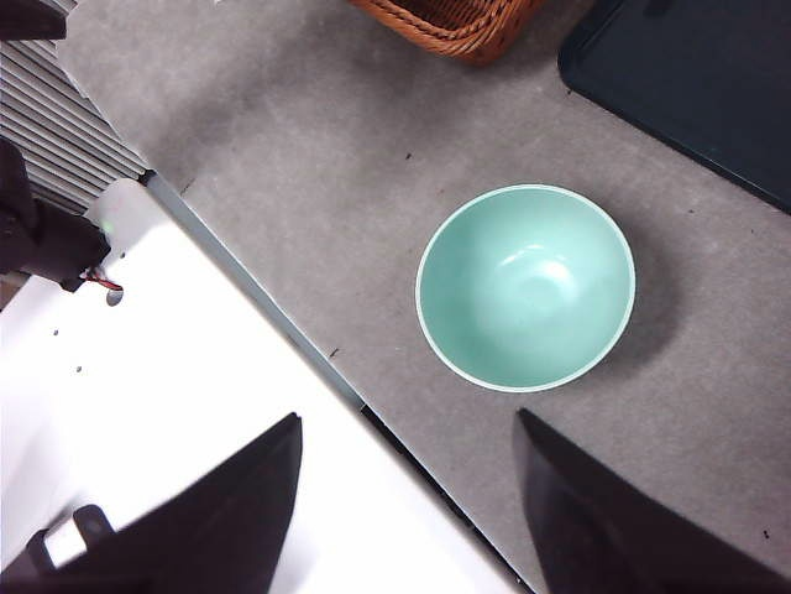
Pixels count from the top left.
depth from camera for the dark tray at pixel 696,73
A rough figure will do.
36 cm.
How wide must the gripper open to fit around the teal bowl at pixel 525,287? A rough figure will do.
12 cm.
